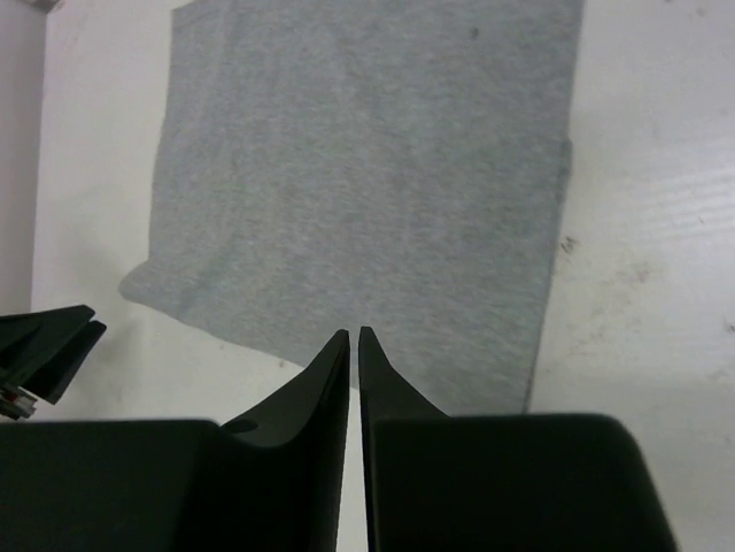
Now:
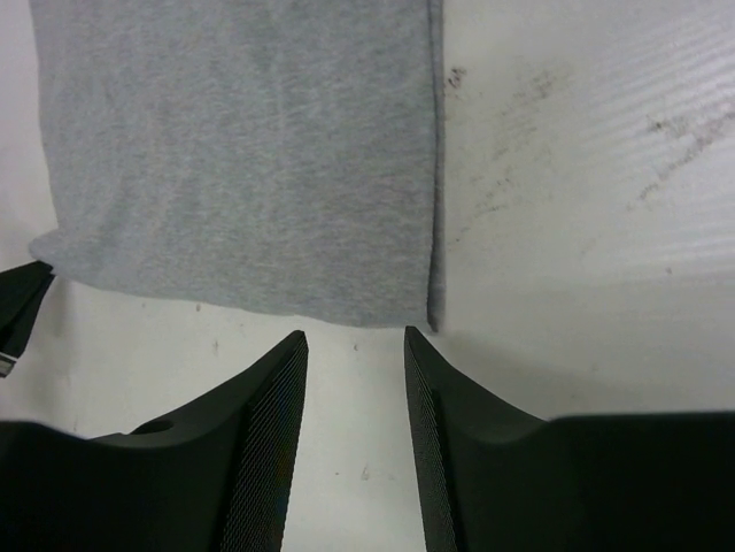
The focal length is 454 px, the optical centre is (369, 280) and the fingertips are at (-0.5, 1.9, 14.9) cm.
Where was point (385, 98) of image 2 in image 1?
[506, 245]
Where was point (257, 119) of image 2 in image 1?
[381, 225]
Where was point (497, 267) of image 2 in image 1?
[581, 401]
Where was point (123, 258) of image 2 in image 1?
[216, 303]
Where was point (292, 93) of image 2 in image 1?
[420, 217]
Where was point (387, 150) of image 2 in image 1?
[501, 286]
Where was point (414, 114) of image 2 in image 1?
[530, 265]
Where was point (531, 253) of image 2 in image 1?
[612, 398]
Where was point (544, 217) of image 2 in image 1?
[628, 372]
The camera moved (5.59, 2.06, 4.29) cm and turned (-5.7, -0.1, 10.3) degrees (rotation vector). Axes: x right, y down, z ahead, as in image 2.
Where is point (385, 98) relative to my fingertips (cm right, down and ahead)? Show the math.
Same point in image 1: (506, 245)
Lens distortion: small
Without the rotation = (506, 245) rotated by (5.7, 0.1, -10.3) degrees = (496, 175)
Parallax in x = 496 - 385 = 111 px
Pixels from centre = 496 - 369 = 127 px
Depth = (focal length * move right - pixels from centre * move ahead) / parallax = (454 * 5.59 - 127 * 4.29) / 111 = (2537.86 - 544.83) / 111 = 1993.03 / 111 = 18.0 cm
Right of the camera = (x - centre x) * depth / focal length = (385 - 369) * 18.0 / 454 = 0.6 cm
Down from the camera = (y - centre y) * depth / focal length = (98 - 280) * 18.0 / 454 = -7.2 cm
From the fingertips = (right, down, depth) - fingertips = (0.6, -7.2, 18.0) - (-0.5, 1.9, 14.9) = (1.1, -9.1, 3.1) cm
If I closed now, would that point be between the fingertips? no
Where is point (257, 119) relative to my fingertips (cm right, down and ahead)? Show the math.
Same point in image 1: (381, 225)
Lens distortion: small
Without the rotation = (381, 225) rotated by (5.7, 0.1, -10.3) degrees = (368, 177)
Parallax in x = 368 - 257 = 111 px
Pixels from centre = 368 - 369 = -1 px
Depth = (focal length * move right - pixels from centre * move ahead) / parallax = (454 * 5.59 - (-1) * 4.29) / 111 = (2537.86 - (-4.29)) / 111 = 2542.15 / 111 = 22.9 cm
Right of the camera = (x - centre x) * depth / focal length = (257 - 369) * 22.9 / 454 = -5.6 cm
Down from the camera = (y - centre y) * depth / focal length = (119 - 280) * 22.9 / 454 = -8.1 cm
From the fingertips = (right, down, depth) - fingertips = (-5.6, -8.1, 22.9) - (-0.5, 1.9, 14.9) = (-5.1, -10.0, 8.0) cm
If I closed now, would that point be between the fingertips? no
